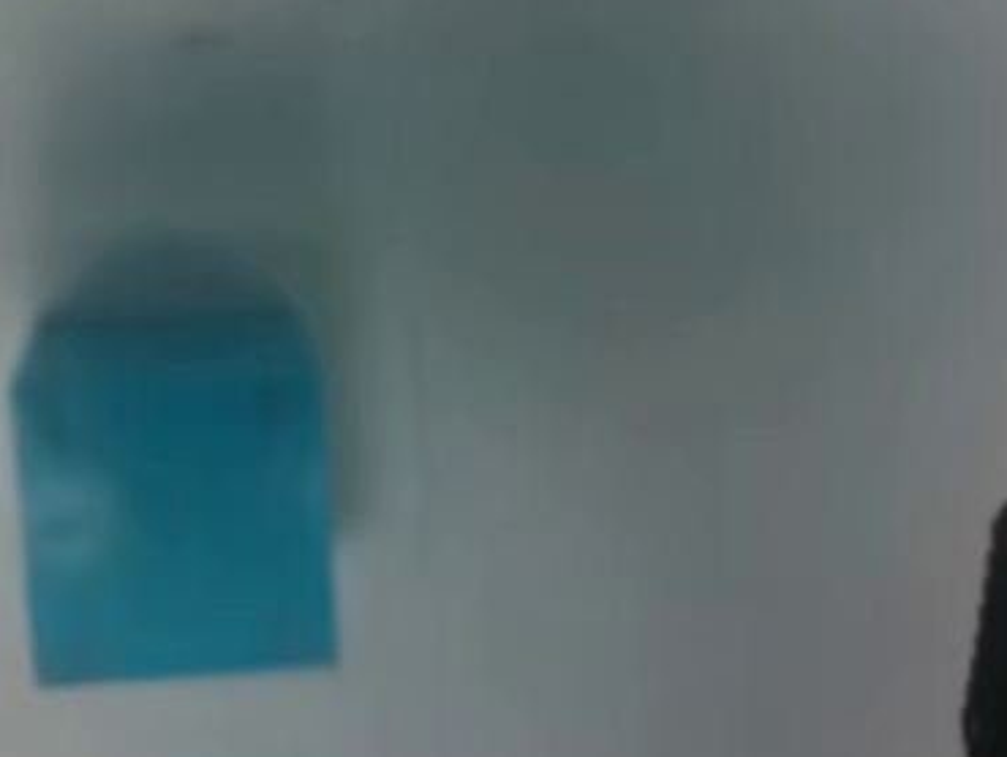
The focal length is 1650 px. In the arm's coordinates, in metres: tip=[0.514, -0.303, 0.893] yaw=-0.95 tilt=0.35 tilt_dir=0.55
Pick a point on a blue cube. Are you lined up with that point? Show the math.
Blue cube: at (178, 486)
Going straight down, the gripper lands at: (281, 387)
Error right in the picture ≈ -0.013 m
Error up in the picture ≈ -0.013 m
Picture right, in the arm's axes = (cos(yaw), sin(yaw)) = (cos(-0.95), sin(-0.95)) = (0.582, -0.813)
Picture up, in the arm's axes = (-sin(yaw), cos(yaw)) = (0.813, 0.582)
Move = error right × picture right + error up × picture up = -0.013 × (0.582, -0.813) + (-0.013) × (0.813, 0.582) = (-0.018, 0.003) m
New position = tip + move = (0.514, -0.303) + (-0.018, 0.003) = (0.496, -0.300) m
Length of the move = √((-0.018)² + 0.003²) = 0.018 m
Lined up (within 0.02 m)? 0.018 < 0.02, so yes
